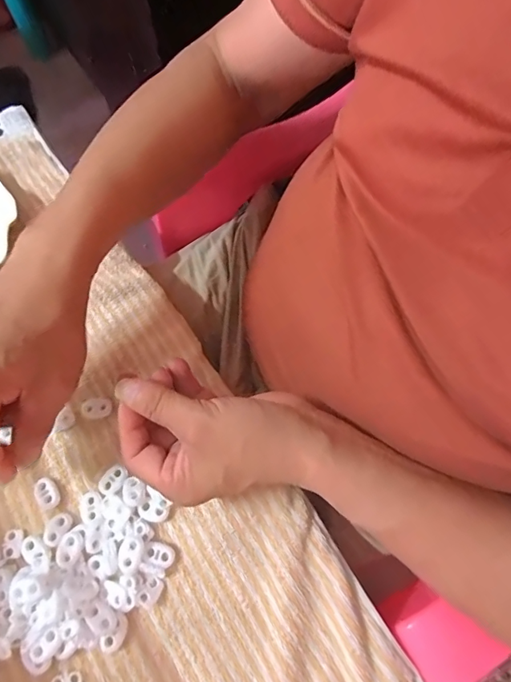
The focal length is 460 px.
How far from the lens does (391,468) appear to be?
0.913ft

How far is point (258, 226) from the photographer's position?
0.461 meters

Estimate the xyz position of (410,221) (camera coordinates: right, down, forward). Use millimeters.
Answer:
(90, -69, 264)

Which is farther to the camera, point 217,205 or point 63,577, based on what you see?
point 217,205

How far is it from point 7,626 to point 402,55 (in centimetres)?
40.8

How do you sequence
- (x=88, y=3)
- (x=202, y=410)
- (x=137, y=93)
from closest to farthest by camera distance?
1. (x=202, y=410)
2. (x=137, y=93)
3. (x=88, y=3)

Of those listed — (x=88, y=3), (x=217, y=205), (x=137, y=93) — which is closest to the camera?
(x=137, y=93)

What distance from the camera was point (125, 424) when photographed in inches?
11.55

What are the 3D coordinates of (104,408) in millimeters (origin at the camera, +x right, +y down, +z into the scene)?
(-115, 51, 347)

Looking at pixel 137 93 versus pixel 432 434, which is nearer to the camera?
pixel 432 434

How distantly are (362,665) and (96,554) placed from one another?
18.3 cm

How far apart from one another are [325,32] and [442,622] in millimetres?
393

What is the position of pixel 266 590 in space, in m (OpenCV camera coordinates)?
(0.007, 0.164, 0.301)

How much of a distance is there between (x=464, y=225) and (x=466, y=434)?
122mm

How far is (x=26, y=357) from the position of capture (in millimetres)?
253

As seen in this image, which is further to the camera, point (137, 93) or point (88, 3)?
point (88, 3)

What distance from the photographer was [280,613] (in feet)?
0.963

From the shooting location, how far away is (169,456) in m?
0.290

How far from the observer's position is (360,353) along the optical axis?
0.966 feet

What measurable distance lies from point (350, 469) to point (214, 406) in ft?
0.289

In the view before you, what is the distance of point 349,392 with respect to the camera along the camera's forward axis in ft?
0.994

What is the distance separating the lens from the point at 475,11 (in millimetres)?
212

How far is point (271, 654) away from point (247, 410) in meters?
0.156
